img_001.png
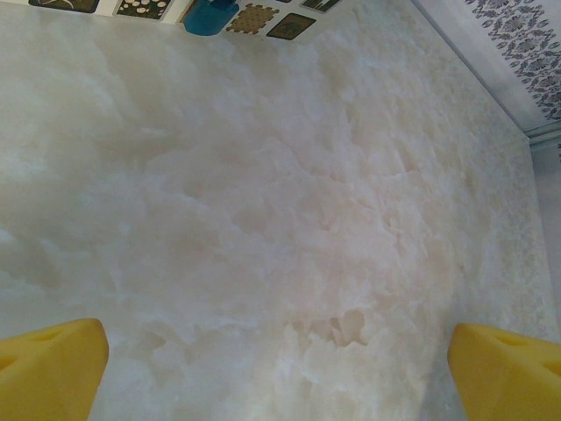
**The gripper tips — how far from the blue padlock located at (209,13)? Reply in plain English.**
Something like 18.3 cm.

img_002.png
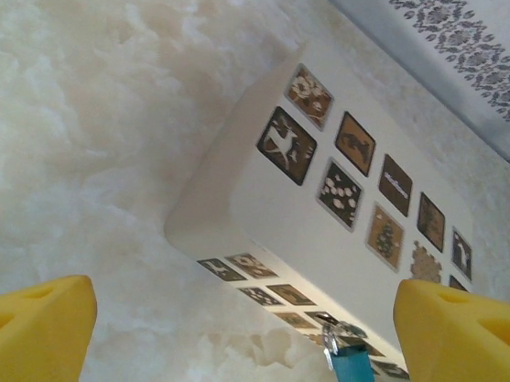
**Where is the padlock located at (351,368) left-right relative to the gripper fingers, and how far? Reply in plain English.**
Close to 7.3 cm to the right.

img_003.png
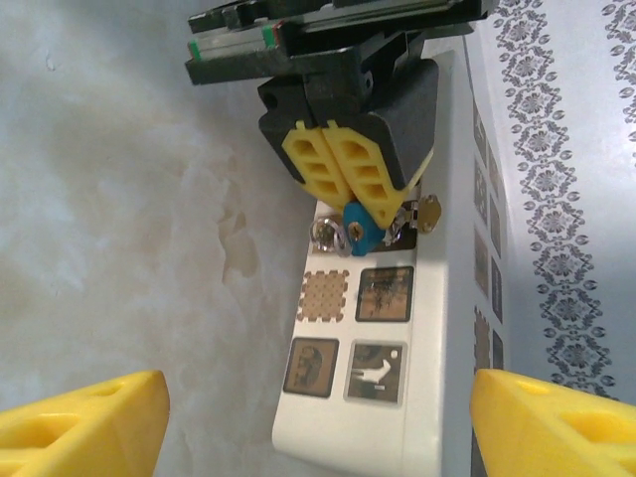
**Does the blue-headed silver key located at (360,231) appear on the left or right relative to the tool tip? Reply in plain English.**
right

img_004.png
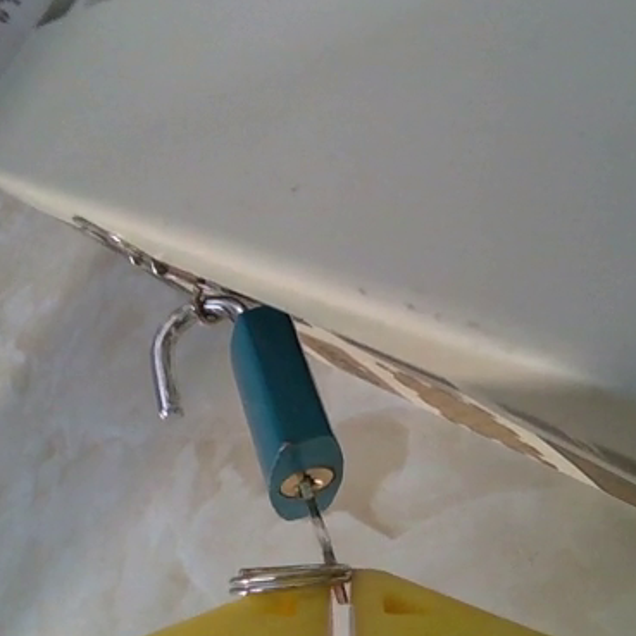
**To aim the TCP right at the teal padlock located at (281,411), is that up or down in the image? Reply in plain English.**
Up, in the camera frame.

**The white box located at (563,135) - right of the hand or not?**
Yes

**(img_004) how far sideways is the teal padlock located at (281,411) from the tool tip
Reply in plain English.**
Best guess: 0.8 cm to the left.

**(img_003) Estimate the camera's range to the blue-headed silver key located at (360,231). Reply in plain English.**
Depth: 16.9 cm.

